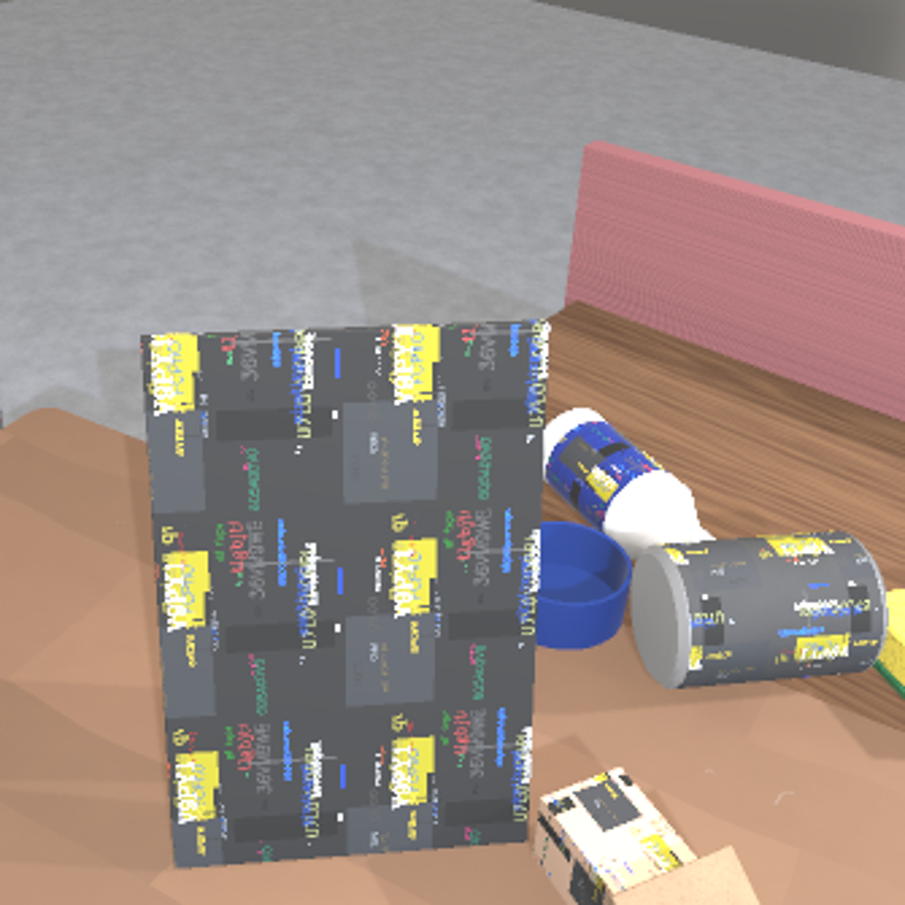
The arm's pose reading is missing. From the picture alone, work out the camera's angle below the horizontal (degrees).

about 34 degrees

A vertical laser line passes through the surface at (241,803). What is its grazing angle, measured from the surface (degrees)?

about 14 degrees

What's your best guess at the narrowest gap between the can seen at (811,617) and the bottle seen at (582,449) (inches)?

about 0.5 inches

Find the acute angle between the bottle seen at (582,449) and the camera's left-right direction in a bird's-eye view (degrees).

about 60 degrees

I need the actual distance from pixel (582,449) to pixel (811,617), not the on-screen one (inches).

about 7.1 inches

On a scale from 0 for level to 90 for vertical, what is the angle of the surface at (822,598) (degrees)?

about 43 degrees

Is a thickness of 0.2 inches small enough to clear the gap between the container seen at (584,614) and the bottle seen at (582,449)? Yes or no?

yes

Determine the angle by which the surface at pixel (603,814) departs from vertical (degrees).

about 90 degrees

